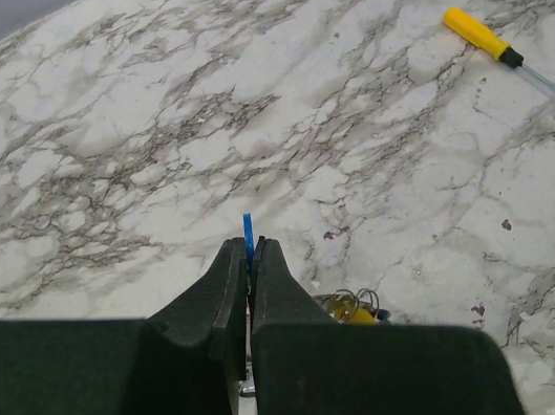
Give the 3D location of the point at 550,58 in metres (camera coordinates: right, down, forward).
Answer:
(0.275, -0.151, 0.410)

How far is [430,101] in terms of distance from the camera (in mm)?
414

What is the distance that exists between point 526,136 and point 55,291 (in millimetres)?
476

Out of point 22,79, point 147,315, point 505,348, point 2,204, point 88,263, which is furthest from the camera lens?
point 22,79

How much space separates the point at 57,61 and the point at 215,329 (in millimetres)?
590

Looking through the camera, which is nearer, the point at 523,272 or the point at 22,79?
the point at 523,272

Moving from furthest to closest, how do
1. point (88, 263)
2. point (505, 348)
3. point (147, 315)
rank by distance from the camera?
1. point (88, 263)
2. point (147, 315)
3. point (505, 348)

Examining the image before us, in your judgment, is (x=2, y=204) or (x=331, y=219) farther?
(x=2, y=204)

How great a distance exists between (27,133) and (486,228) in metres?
0.52

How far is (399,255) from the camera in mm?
359

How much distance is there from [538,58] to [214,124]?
0.34 m

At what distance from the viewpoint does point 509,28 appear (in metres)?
0.43

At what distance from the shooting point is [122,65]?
51.3 centimetres

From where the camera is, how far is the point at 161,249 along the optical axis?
1.314ft

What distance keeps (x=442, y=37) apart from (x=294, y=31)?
0.17m

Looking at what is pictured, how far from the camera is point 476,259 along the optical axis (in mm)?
346

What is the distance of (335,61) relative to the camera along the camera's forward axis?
1.495ft

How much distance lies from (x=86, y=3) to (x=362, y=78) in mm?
423

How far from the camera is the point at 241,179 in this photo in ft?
1.36

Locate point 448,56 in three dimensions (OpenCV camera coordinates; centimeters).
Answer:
(18.2, -16.1, 43.2)

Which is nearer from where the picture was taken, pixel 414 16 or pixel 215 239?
pixel 215 239

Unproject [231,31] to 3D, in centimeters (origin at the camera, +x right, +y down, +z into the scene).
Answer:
(-5.8, -21.9, 50.4)

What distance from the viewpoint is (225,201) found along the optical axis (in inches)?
16.13
